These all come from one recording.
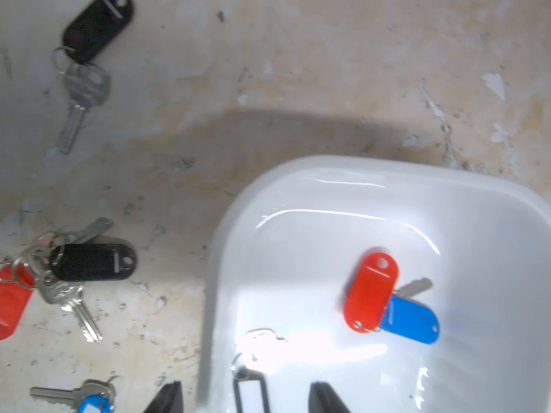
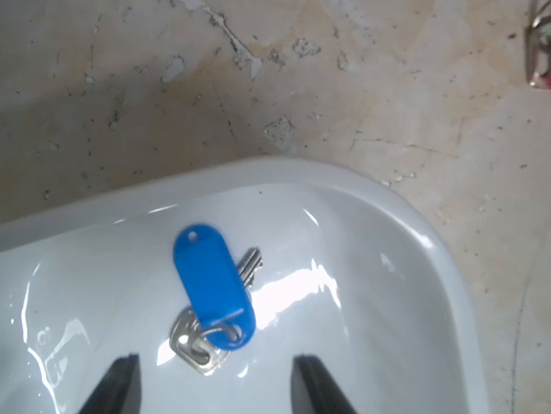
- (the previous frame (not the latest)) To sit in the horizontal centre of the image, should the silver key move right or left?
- right
